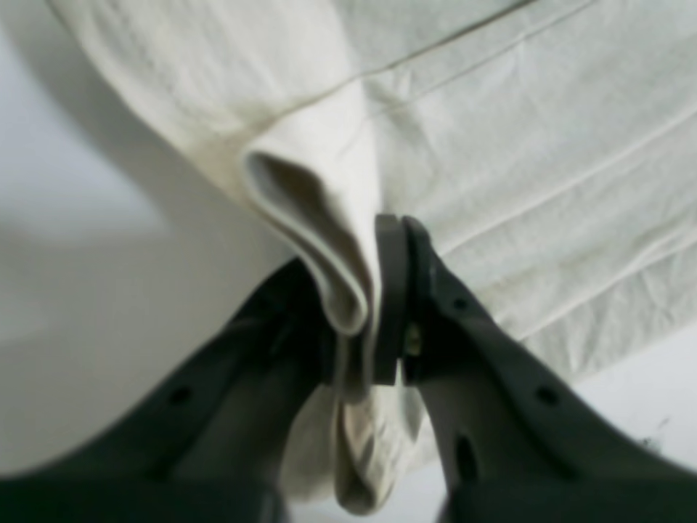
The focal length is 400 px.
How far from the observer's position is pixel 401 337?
0.09 meters

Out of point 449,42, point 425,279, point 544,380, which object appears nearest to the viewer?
point 544,380

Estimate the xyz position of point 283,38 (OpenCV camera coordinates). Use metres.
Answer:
(-0.018, -0.061, 0.109)

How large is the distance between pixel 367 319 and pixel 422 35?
8.8 cm

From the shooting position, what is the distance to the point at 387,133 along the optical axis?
4.51 inches

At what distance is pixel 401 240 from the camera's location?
9.6 centimetres

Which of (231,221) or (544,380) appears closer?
(544,380)

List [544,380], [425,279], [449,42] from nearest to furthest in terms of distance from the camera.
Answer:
[544,380], [425,279], [449,42]

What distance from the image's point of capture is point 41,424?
108 millimetres

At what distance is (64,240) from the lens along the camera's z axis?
0.10 metres

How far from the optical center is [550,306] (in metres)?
0.14

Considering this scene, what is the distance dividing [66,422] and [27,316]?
31 mm

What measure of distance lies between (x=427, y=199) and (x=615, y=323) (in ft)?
0.32

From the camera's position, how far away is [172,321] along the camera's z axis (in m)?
0.11

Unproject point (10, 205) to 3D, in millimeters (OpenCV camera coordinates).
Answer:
(-84, -14, 101)

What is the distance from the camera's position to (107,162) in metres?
0.10

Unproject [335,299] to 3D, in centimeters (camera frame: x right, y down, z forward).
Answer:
(-0.3, 0.9, 9.1)

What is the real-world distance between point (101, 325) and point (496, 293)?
120 millimetres

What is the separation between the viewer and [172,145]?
0.11 meters

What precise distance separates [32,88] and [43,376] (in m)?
0.07

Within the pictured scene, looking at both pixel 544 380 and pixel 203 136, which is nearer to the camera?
pixel 544 380

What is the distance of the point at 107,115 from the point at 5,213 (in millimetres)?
35

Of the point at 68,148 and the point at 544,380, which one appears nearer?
the point at 544,380
